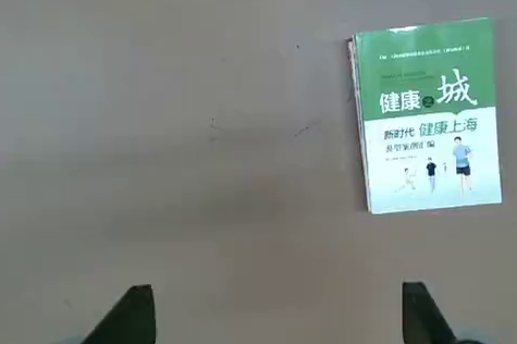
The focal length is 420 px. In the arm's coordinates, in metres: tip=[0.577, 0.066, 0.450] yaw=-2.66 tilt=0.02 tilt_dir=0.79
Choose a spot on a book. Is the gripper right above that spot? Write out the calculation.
Book: at (423, 78)
Going straight down, the gripper lands at: (307, 138)
Error right in the picture ≈ 0.150 m
Error up in the picture ≈ 0.081 m
Picture right, in the arm's axes = (cos(yaw), sin(yaw)) = (cos(-2.66), sin(-2.66)) = (-0.886, -0.463)
Picture up, in the arm's axes = (-sin(yaw), cos(yaw)) = (0.463, -0.886)
Move = error right * picture right + error up * picture up = 0.150 * (-0.886, -0.463) + 0.081 * (0.463, -0.886) = (-0.095, -0.141) m
Goal = tip + move = (0.577, 0.066) + (-0.095, -0.141) = (0.482, -0.075) m
Distance to move = sqrt((-0.095)^2 + (-0.141)^2) = 0.170 m
Lined up (within 0.02 m)? 0.170 >= 0.02, so no
